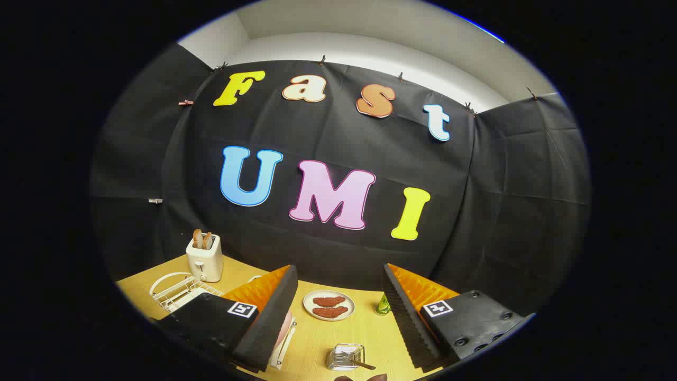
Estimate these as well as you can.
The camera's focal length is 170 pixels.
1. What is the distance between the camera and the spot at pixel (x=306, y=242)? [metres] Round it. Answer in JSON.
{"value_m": 0.75}
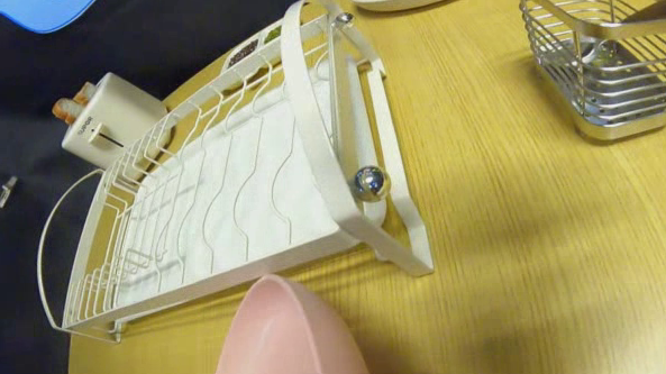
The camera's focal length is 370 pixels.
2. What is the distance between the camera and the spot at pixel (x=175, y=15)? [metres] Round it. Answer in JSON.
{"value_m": 0.62}
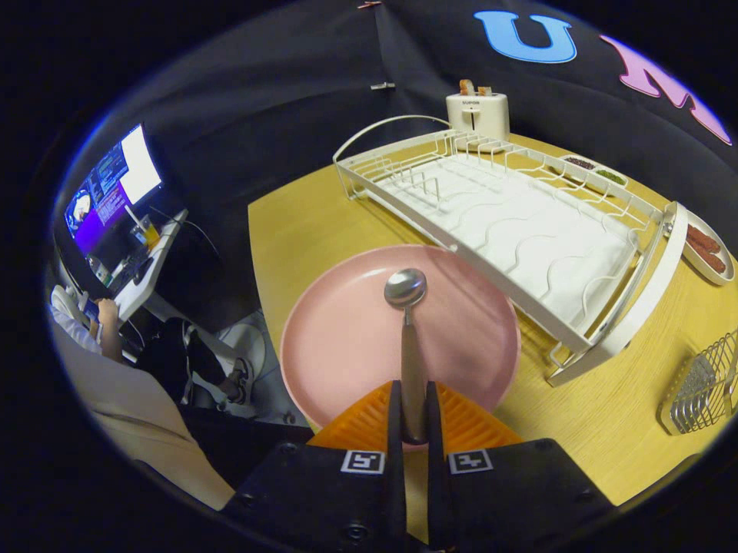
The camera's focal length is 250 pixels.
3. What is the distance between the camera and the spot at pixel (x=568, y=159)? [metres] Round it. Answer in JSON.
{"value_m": 0.36}
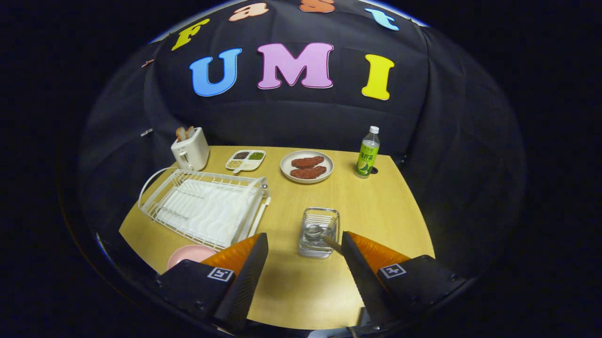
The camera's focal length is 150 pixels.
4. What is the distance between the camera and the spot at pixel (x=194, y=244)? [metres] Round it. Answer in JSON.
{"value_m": 0.27}
